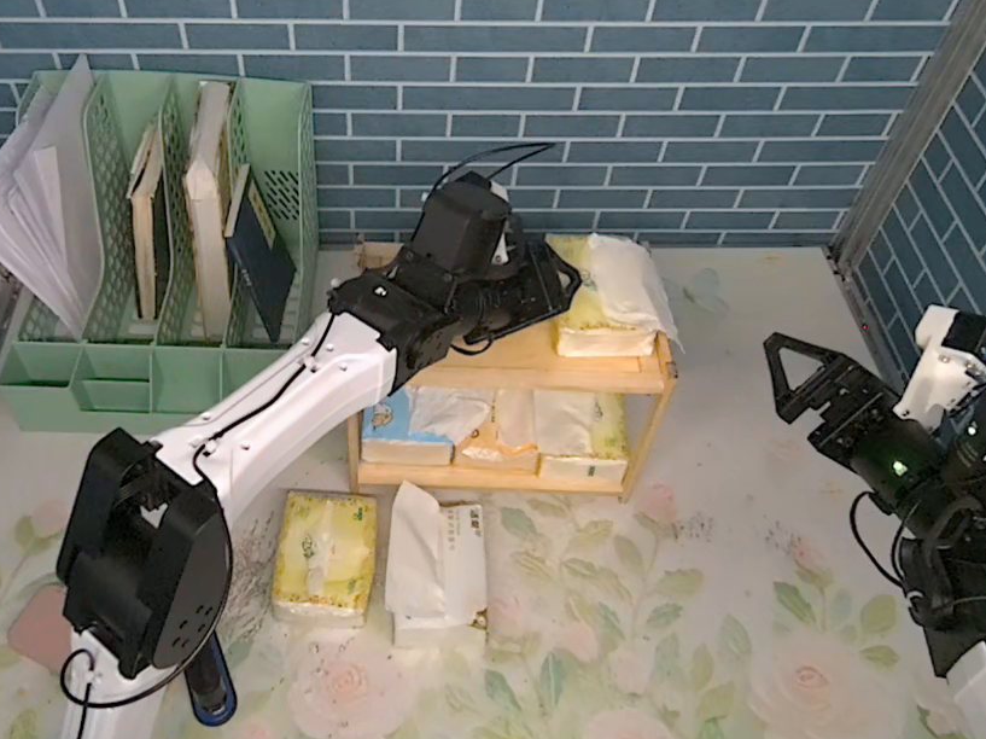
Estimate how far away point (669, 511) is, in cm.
98.8
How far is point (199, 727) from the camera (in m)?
0.84
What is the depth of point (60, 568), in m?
0.55
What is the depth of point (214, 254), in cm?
100.0
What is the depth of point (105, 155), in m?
1.07
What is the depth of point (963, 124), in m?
1.04
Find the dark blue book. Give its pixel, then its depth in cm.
(257, 245), 110.7 cm
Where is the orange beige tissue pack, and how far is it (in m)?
(485, 446), 0.960 m
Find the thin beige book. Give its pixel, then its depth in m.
(146, 179), 1.013 m
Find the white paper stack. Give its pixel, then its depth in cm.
(36, 217), 92.9 cm
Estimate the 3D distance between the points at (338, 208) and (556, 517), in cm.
50.7
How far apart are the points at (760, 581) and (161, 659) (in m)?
0.67
